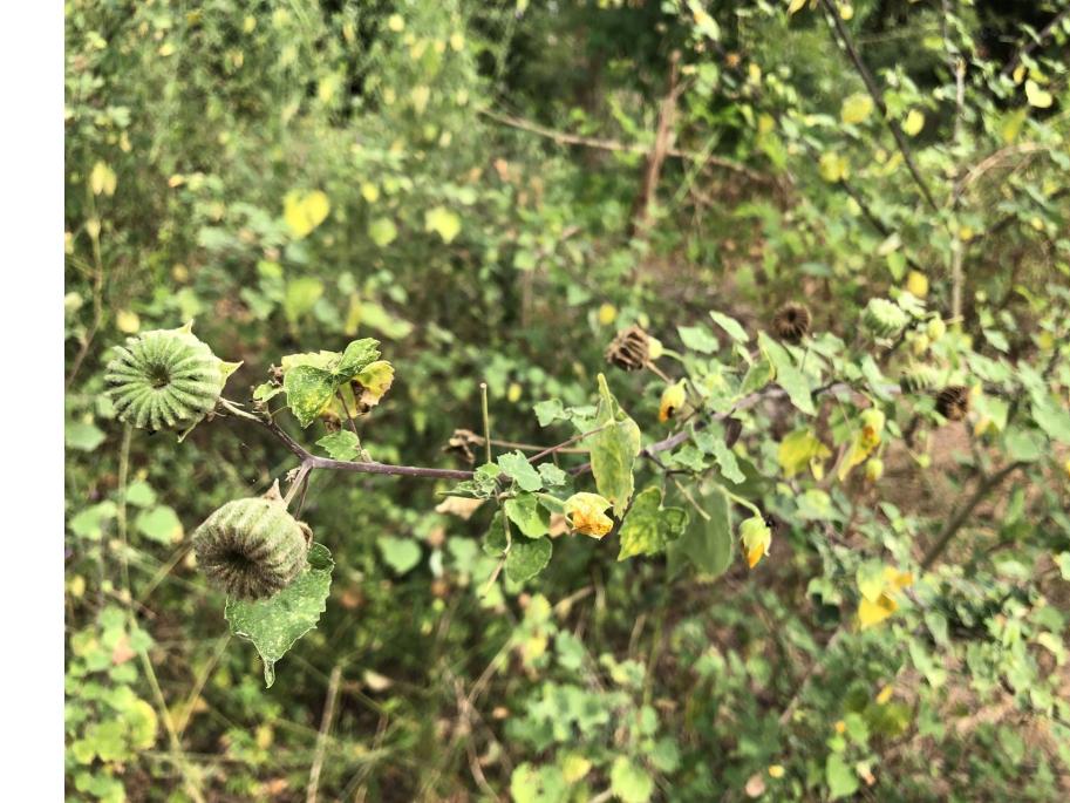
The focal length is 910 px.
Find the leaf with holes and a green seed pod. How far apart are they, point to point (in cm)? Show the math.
Leaf with holes: at (284, 612), depth: about 15.4 cm
Green seed pod: at (252, 546), depth: about 14.4 cm
Gap across the image: about 1.3 cm
Depth gap = 15.4 - 14.4 = 1.0 cm
Distance = sqrt(gap across the image^2 + depth gap^2) = sqrt(1.3^2 + 1.0^2) = 1.6 cm
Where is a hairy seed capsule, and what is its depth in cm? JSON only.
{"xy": [163, 380], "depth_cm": 15.6}
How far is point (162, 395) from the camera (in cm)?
15.3
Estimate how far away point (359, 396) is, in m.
0.187
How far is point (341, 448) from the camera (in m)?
0.174
